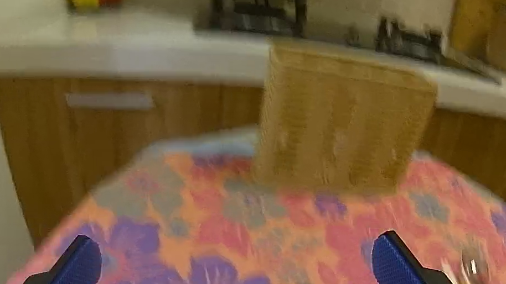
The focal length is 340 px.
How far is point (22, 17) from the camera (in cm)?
53.2
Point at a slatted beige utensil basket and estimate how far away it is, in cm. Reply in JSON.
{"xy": [343, 117], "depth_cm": 33.1}
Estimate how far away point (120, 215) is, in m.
0.30
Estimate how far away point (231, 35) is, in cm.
56.2
